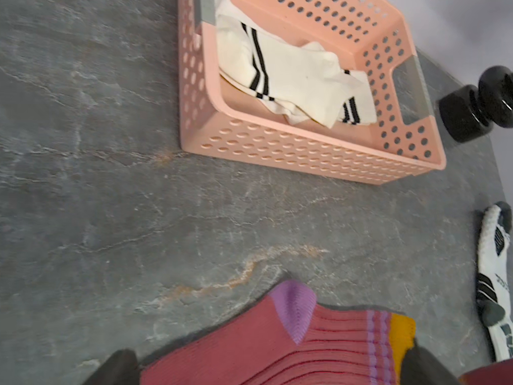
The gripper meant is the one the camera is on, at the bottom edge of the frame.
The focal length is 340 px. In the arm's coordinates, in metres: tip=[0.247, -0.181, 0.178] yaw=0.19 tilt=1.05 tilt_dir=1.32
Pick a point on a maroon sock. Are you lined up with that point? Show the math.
Maroon sock: pixel (247, 381)
Where the gripper would land if lowered straight down: (108, 357)
Gap right in the picture ≈ 0.102 m
Gap up in the picture ≈ -0.017 m
Picture right, in the arm's axes = (cos(yaw), sin(yaw)) = (cos(0.19), sin(0.19)) = (0.982, 0.189)
Picture up, in the arm's axes = (-sin(yaw), cos(yaw)) = (-0.189, 0.982)
Move = gap right · picture right + gap up · picture up = 0.102 · (0.982, 0.189) + (-0.017) · (-0.189, 0.982) = (0.103, 0.003) m
Target = tip + move = (0.247, -0.181) + (0.103, 0.003) = (0.350, -0.178) m
Length of the move = √(0.103² + 0.003²) = 0.103 m
Lined up (within 0.02 m)? 0.103 ≥ 0.02, so no
